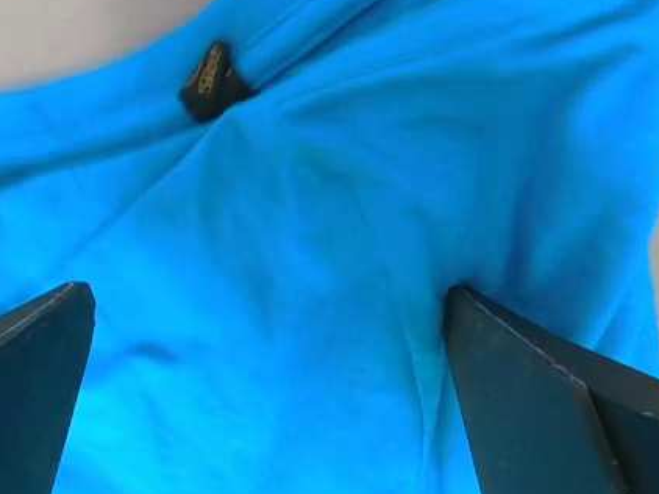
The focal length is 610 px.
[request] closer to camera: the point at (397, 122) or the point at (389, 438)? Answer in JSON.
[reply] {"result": "point at (397, 122)"}
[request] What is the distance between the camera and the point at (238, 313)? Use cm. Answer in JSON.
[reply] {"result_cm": 15.6}
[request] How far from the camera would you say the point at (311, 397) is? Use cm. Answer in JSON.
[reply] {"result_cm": 16.3}
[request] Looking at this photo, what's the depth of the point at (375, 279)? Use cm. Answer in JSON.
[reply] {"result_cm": 14.8}
